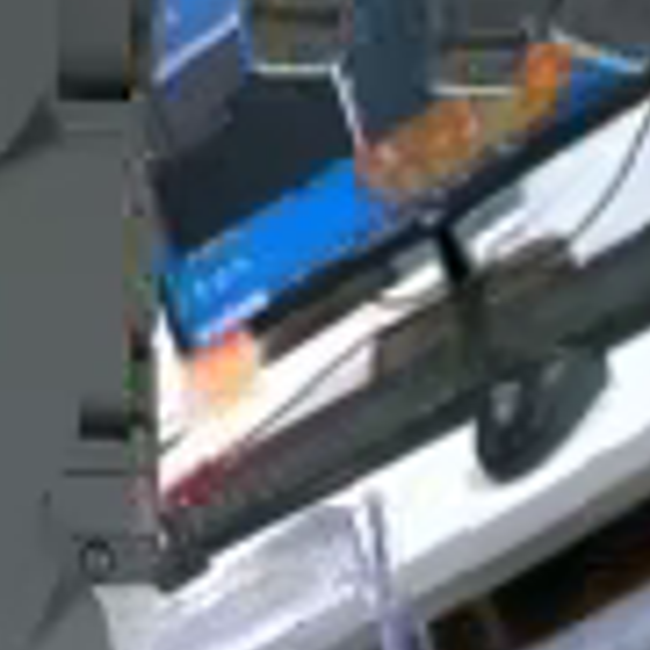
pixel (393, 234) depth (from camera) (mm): 950
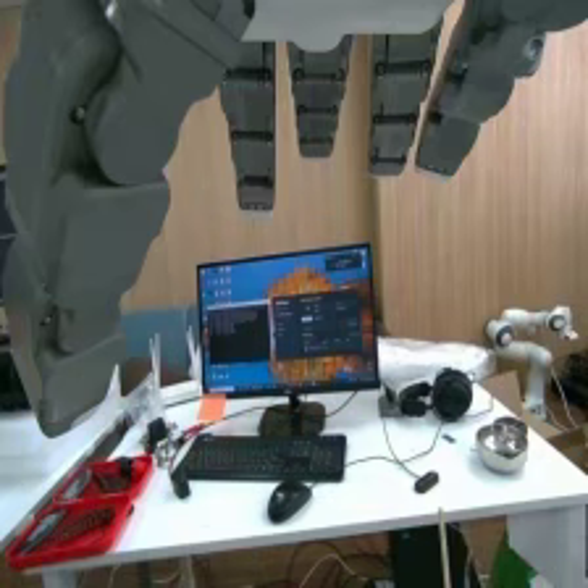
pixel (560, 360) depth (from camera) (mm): 2771
